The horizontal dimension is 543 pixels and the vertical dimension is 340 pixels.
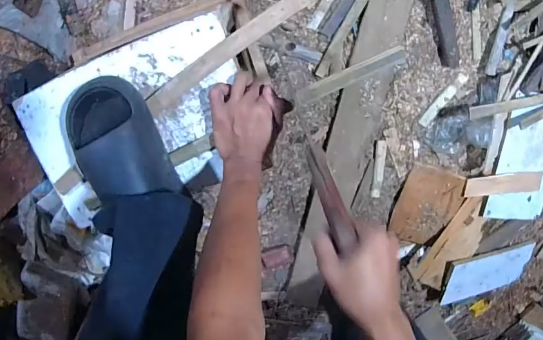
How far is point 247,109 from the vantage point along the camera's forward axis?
0.48 m

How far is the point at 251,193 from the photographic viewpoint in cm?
45.0

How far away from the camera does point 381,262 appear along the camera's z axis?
35.4 cm

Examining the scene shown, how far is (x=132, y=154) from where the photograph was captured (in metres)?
0.46

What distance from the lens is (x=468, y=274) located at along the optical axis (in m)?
1.04

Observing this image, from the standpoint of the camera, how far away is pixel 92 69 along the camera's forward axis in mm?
487

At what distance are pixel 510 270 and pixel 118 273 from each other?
1162 mm

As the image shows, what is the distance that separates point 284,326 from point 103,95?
962 mm

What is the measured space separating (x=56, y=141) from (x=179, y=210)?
23.7 cm

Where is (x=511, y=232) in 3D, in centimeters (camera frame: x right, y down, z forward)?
(72.5, 20.6, 104.5)

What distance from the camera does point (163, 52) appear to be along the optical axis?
18.97 inches

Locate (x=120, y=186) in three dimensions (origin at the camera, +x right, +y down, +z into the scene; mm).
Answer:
(-185, 22, 460)

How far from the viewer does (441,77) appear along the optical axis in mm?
828

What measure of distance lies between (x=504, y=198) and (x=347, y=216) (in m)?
0.76

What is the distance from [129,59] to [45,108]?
0.502 ft

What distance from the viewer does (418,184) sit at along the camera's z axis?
3.057 ft

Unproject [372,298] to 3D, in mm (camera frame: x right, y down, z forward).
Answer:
(89, 119, 341)
